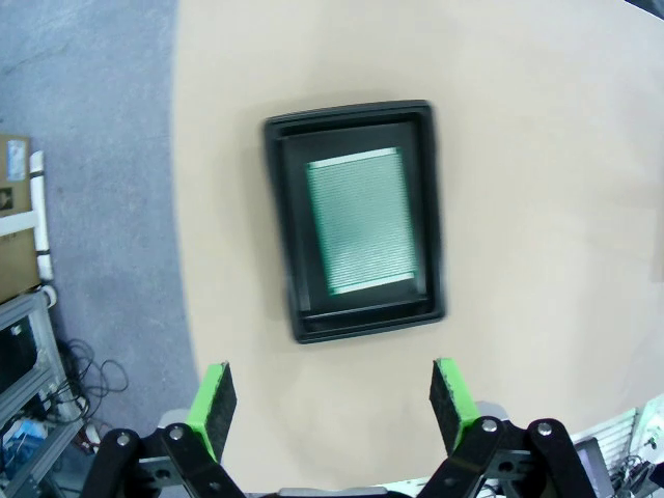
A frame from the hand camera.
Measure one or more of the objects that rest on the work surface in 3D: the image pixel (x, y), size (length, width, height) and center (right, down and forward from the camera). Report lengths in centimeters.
1. black plastic tray: [292, 140], [19.1, 13.5, 3.3], [2.2, -2.2, 31.2] cm

